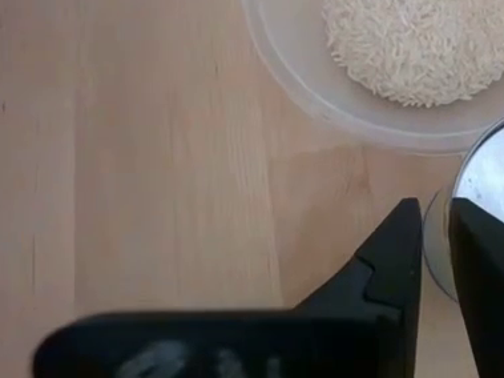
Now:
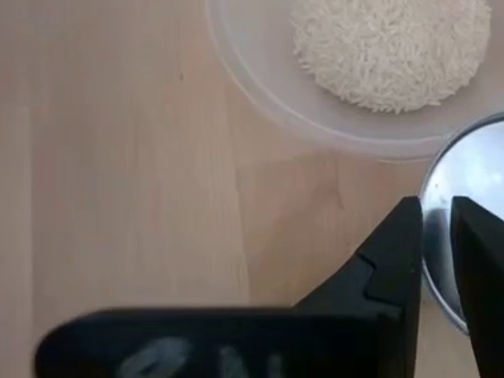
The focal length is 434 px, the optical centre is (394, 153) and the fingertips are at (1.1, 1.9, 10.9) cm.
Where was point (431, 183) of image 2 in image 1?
[464, 177]
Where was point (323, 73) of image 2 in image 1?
[356, 67]
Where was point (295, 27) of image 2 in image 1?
[328, 20]
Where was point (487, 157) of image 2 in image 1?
out of view
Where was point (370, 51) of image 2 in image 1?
[401, 45]
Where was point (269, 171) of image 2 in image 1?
[302, 162]
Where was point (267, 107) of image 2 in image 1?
[302, 99]
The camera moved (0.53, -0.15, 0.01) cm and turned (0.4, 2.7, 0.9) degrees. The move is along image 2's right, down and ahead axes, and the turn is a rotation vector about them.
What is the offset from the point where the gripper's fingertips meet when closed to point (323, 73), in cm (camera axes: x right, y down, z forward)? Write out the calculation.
Match in image 1: (356, 67)
Lens distortion: small
With the camera's turn undone = (356, 67) rotated by (-0.4, -2.7, -0.9) degrees = (334, 70)
Disparity in x = 334 - 323 = 11 px
Pixels from centre = 334 - 394 = -60 px
Depth = (focal length × move right - pixels from centre × move ahead) / disparity = (434 × 0.53 - (-60) × 0.01) / 11 = (230.02 - (-0.6)) / 11 = 230.62 / 11 = 21.0 cm
Right of the camera = (x - centre x) × depth / focal length = (323 - 394) × 21.0 / 434 = -3.4 cm
Down from the camera = (y - centre y) × depth / focal length = (73 - 153) × 21.0 / 434 = -3.9 cm
From the fingertips = (right, down, depth) - fingertips = (-3.4, -3.9, 21.0) - (1.1, 1.9, 10.9) = (-4.5, -5.8, 10.1) cm
Between the fingers? no
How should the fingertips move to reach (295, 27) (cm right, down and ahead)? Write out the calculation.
Match in image 1: (328, 20)
Lens distortion: small
With the camera's turn undone = (328, 20) rotated by (-0.4, -2.7, -0.9) degrees = (305, 23)
Disparity in x = 305 - 295 = 10 px
Pixels from centre = 305 - 394 = -89 px
Depth = (focal length × move right - pixels from centre × move ahead) / disparity = (434 × 0.53 - (-89) × 0.01) / 10 = (230.02 - (-0.89)) / 10 = 230.91 / 10 = 23.1 cm
Right of the camera = (x - centre x) × depth / focal length = (295 - 394) × 23.1 / 434 = -5.3 cm
Down from the camera = (y - centre y) × depth / focal length = (27 - 153) × 23.1 / 434 = -6.7 cm
From the fingertips = (right, down, depth) - fingertips = (-5.3, -6.7, 23.1) - (1.1, 1.9, 10.9) = (-6.4, -8.6, 12.2) cm
Between the fingers? no
